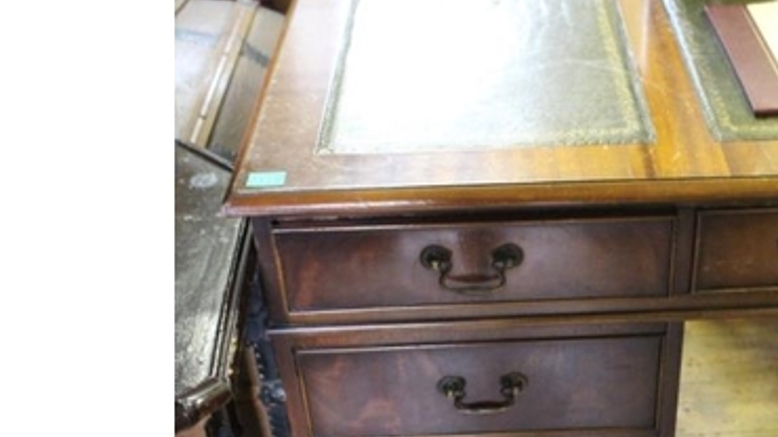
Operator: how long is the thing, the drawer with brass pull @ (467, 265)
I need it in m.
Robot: Approx. 0.40 m
